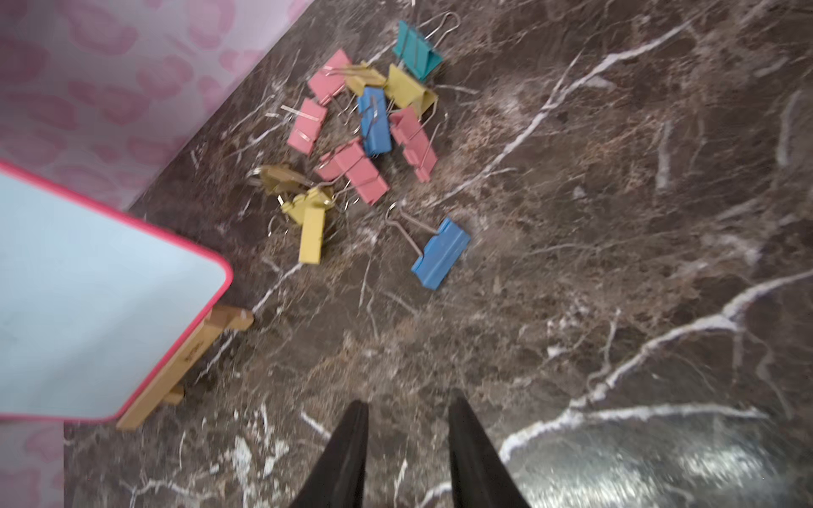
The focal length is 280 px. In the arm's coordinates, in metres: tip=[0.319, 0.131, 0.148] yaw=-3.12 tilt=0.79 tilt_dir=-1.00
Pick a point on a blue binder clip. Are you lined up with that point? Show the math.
Blue binder clip: at (450, 240)
Spot straight below the gripper: (489, 359)
Offset right in the image ~ -0.024 m
Offset up in the image ~ 0.086 m
Image right, in the arm's axes = (cos(yaw), sin(yaw)) = (cos(-3.12), sin(-3.12)) = (-1.000, -0.022)
Image up, in the arm's axes = (-sin(yaw), cos(yaw)) = (0.022, -1.000)
Move = offset right * image right + offset up * image up = -0.024 * (-1.000, -0.022) + 0.086 * (0.022, -1.000) = (0.026, -0.085) m
New position = tip + move = (0.319, 0.131) + (0.026, -0.085) = (0.345, 0.046) m
Distance to move = sqrt(0.026**2 + (-0.085)**2) = 0.089 m
Lined up (within 0.02 m)? 0.089 >= 0.02, so no
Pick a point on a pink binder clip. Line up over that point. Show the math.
Pink binder clip: at (326, 83)
Spot straight below the gripper: (489, 359)
Offset right in the image ~ -0.157 m
Offset up in the image ~ 0.261 m
Image right, in the arm's axes = (cos(yaw), sin(yaw)) = (cos(-3.12), sin(-3.12)) = (-1.000, -0.022)
Image up, in the arm's axes = (-sin(yaw), cos(yaw)) = (0.022, -1.000)
Move = offset right * image right + offset up * image up = -0.157 * (-1.000, -0.022) + 0.261 * (0.022, -1.000) = (0.163, -0.258) m
New position = tip + move = (0.319, 0.131) + (0.163, -0.258) = (0.482, -0.127) m
Distance to move = sqrt(0.163**2 + (-0.258)**2) = 0.305 m
Lined up before moving (within 0.02 m)? 0.305 >= 0.02, so no
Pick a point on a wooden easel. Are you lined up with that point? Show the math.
Wooden easel: at (227, 318)
Spot straight below the gripper: (489, 359)
Offset right in the image ~ -0.276 m
Offset up in the image ~ 0.024 m
Image right, in the arm's axes = (cos(yaw), sin(yaw)) = (cos(-3.12), sin(-3.12)) = (-1.000, -0.022)
Image up, in the arm's axes = (-sin(yaw), cos(yaw)) = (0.022, -1.000)
Move = offset right * image right + offset up * image up = -0.276 * (-1.000, -0.022) + 0.024 * (0.022, -1.000) = (0.277, -0.018) m
New position = tip + move = (0.319, 0.131) + (0.277, -0.018) = (0.596, 0.113) m
Distance to move = sqrt(0.277**2 + (-0.018)**2) = 0.278 m
Lined up (within 0.02 m)? 0.278 >= 0.02, so no
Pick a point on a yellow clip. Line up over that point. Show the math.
Yellow clip: at (405, 90)
Spot straight below the gripper: (489, 359)
Offset right in the image ~ -0.061 m
Offset up in the image ~ 0.219 m
Image right, in the arm's axes = (cos(yaw), sin(yaw)) = (cos(-3.12), sin(-3.12)) = (-1.000, -0.022)
Image up, in the arm's axes = (-sin(yaw), cos(yaw)) = (0.022, -1.000)
Move = offset right * image right + offset up * image up = -0.061 * (-1.000, -0.022) + 0.219 * (0.022, -1.000) = (0.066, -0.218) m
New position = tip + move = (0.319, 0.131) + (0.066, -0.218) = (0.385, -0.087) m
Distance to move = sqrt(0.066**2 + (-0.218)**2) = 0.228 m
Lined up before moving (within 0.02 m)? 0.228 >= 0.02, so no
